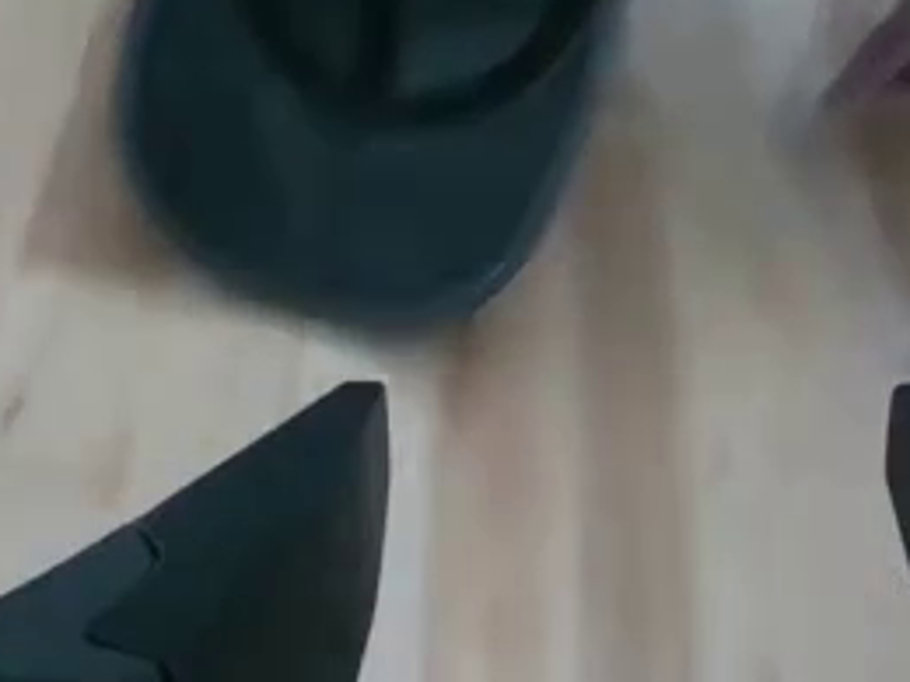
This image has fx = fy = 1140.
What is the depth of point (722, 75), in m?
0.49
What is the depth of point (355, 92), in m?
0.41
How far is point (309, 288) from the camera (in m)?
0.36
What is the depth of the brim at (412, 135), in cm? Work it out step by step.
True span ≈ 14.0 cm
Opposite edges: (128, 55), (566, 179)
Span in the image = sqrt((566 - 128)^2 + (179 - 55)^2) = 455 px
Distance from the camera = focal length * true span / span in the image = 1140 * 14.0 / 455 = 35.1 cm
